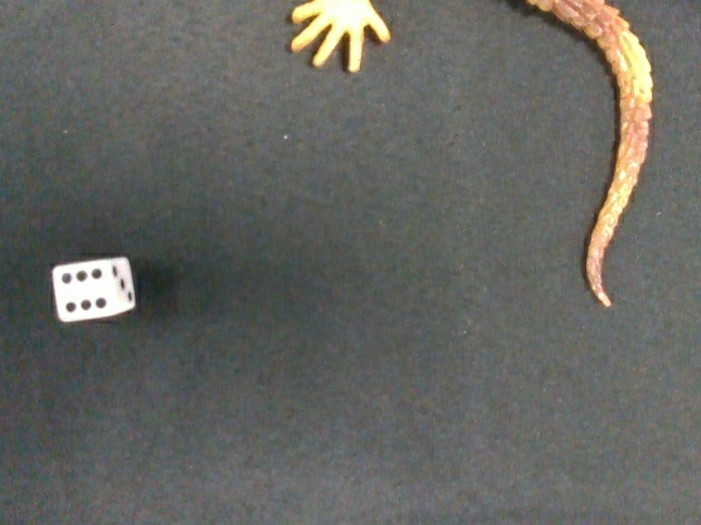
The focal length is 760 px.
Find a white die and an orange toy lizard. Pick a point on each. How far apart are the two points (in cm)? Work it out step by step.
White die: at (92, 288), depth ~ 21.5 cm
Orange toy lizard: at (636, 112), depth ~ 22.4 cm
Difference in the image plane ~ 16.2 cm
Depth difference = 22.4 - 21.5 = 0.9 cm
Distance = sqrt(difference in the image plane**2 + depth difference**2) = sqrt(16.2**2 + 0.9**2) = 16.2 cm
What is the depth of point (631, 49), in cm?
22.2
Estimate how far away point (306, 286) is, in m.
0.23
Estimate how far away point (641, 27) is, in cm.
22.7
